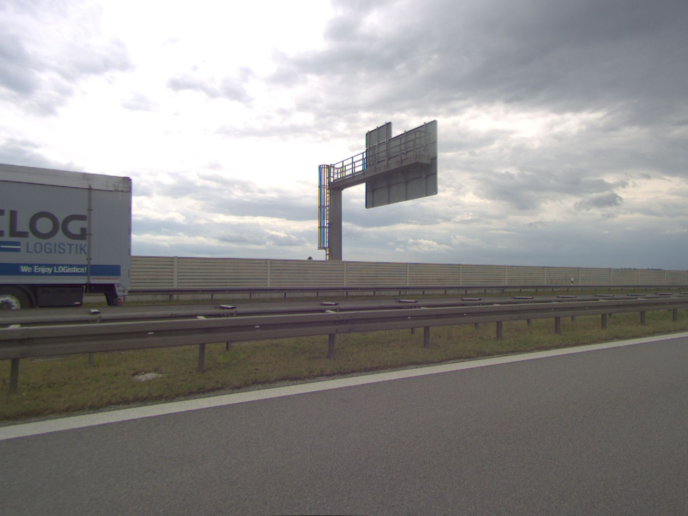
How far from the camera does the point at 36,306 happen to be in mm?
5719

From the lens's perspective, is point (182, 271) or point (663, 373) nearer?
point (663, 373)

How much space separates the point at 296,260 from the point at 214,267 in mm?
4812

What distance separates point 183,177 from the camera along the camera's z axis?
40.8ft

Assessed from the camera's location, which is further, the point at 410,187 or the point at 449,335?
the point at 410,187

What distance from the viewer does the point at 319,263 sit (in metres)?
25.2

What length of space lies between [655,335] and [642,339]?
104 cm

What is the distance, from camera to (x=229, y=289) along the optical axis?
20.9 metres

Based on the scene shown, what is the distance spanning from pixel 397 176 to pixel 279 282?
8664 mm

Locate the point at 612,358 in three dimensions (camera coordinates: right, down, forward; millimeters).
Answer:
(4275, 1546, 7020)

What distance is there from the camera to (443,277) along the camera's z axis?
30617 millimetres

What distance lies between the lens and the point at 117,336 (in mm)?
4586

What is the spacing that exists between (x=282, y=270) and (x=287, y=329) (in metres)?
18.3

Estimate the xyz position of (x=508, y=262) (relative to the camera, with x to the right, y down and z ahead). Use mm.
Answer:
(13011, 337, 34476)

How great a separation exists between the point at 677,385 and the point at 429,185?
16.4 m

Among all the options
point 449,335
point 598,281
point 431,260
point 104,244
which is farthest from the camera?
point 598,281

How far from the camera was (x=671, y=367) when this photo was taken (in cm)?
661

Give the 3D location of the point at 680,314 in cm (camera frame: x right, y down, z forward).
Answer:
(1038, 167, 1372)

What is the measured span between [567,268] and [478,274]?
11.5 metres

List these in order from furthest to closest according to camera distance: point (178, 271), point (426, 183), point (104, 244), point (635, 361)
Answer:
point (426, 183) > point (178, 271) > point (104, 244) > point (635, 361)

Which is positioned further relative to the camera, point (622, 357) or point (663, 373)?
point (622, 357)

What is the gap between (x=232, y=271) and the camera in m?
22.3

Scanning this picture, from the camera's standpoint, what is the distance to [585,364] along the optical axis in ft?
21.4
